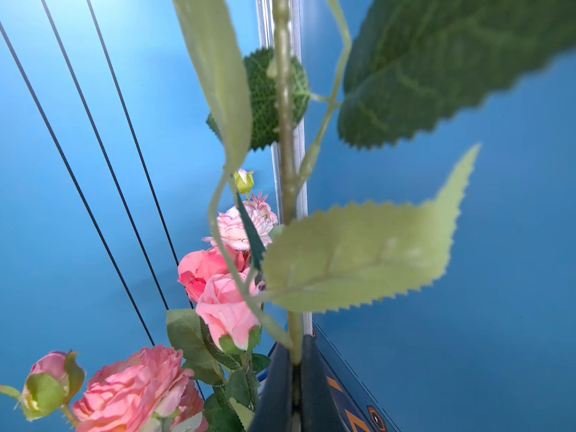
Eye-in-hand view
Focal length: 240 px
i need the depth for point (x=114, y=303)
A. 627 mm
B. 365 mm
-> B
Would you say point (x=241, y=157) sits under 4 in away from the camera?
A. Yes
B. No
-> A
